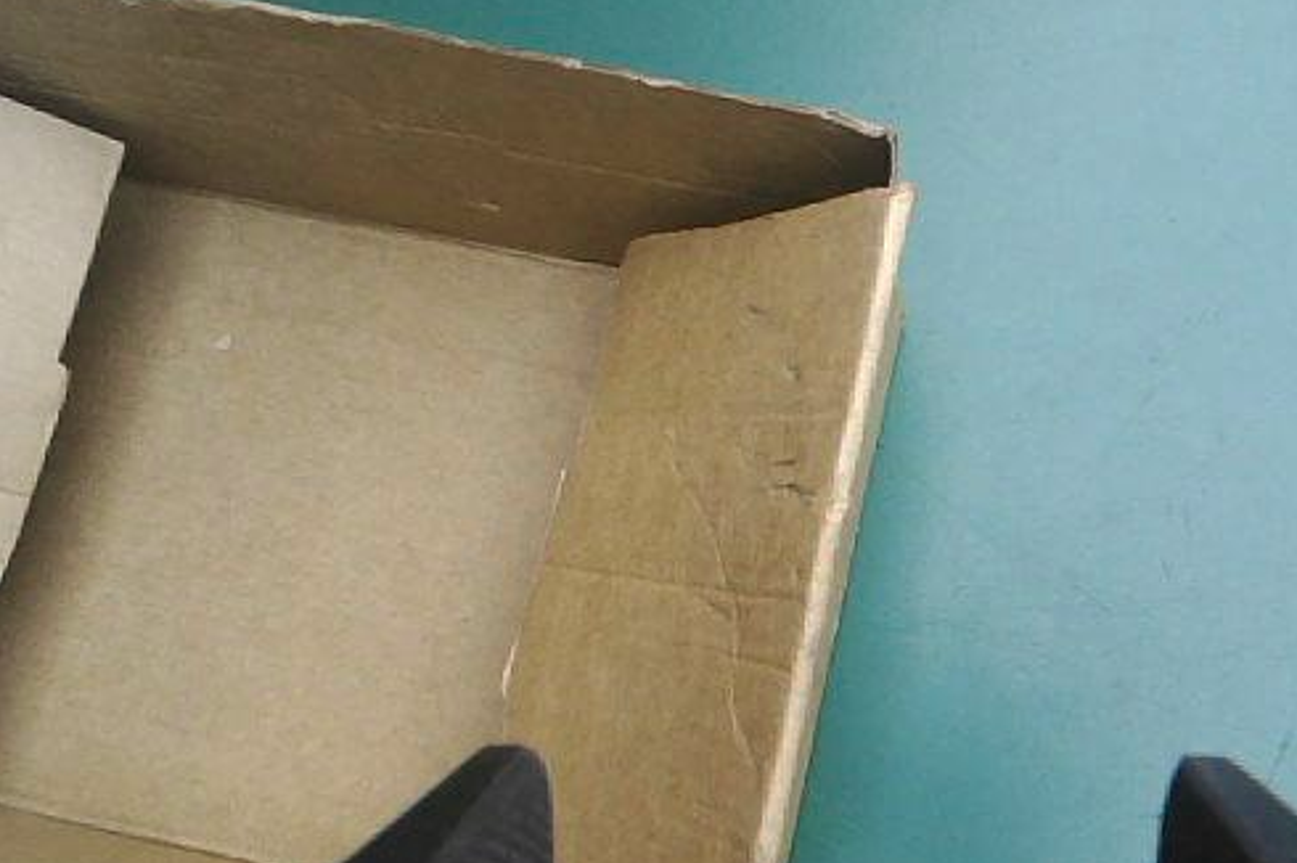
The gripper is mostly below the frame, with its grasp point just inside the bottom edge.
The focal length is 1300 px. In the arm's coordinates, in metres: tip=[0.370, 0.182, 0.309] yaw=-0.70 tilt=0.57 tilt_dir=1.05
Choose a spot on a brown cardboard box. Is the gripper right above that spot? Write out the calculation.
Brown cardboard box: at (480, 356)
Spot straight below the gripper: (935, 791)
Offset right in the picture ≈ -0.126 m
Offset up in the picture ≈ 0.116 m
Picture right, in the arm's axes = (cos(yaw), sin(yaw)) = (cos(-0.70), sin(-0.70)) = (0.765, -0.644)
Picture up, in the arm's axes = (-sin(yaw), cos(yaw)) = (0.644, 0.765)
Move = offset right * picture right + offset up * picture up = -0.126 * (0.765, -0.644) + 0.116 * (0.644, 0.765) = (-0.022, 0.170) m
Goal = tip + move = (0.370, 0.182) + (-0.022, 0.170) = (0.348, 0.352) m
Distance to move = sqrt((-0.022)^2 + 0.170^2) = 0.171 m
Lined up (within 0.02 m)? 0.171 >= 0.02, so no
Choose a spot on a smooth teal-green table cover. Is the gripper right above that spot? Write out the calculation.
Smooth teal-green table cover: at (1285, 461)
Spot straight below the gripper: (935, 791)
Offset right in the picture ≈ 0.091 m
Offset up in the picture ≈ 0.087 m
Picture right, in the arm's axes = (cos(yaw), sin(yaw)) = (cos(-0.70), sin(-0.70)) = (0.765, -0.644)
Picture up, in the arm's axes = (-sin(yaw), cos(yaw)) = (0.644, 0.765)
Move = offset right * picture right + offset up * picture up = 0.091 * (0.765, -0.644) + 0.087 * (0.644, 0.765) = (0.126, 0.008) m
Goal = tip + move = (0.370, 0.182) + (0.126, 0.008) = (0.496, 0.190) m
Distance to move = sqrt(0.126^2 + 0.008^2) = 0.126 m
Lined up (within 0.02 m)? 0.126 >= 0.02, so no
